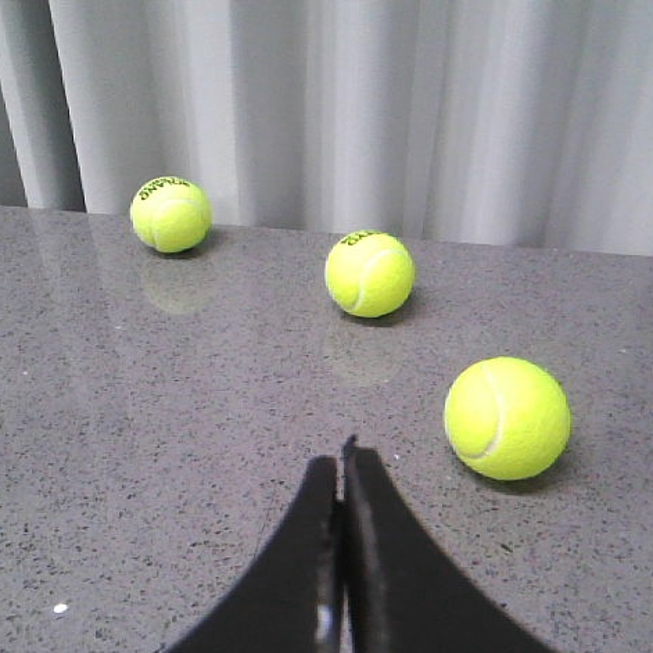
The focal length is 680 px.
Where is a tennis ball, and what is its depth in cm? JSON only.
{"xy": [508, 415], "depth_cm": 35.3}
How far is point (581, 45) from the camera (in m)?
0.585
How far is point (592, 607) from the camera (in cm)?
31.6
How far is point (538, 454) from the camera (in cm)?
35.7
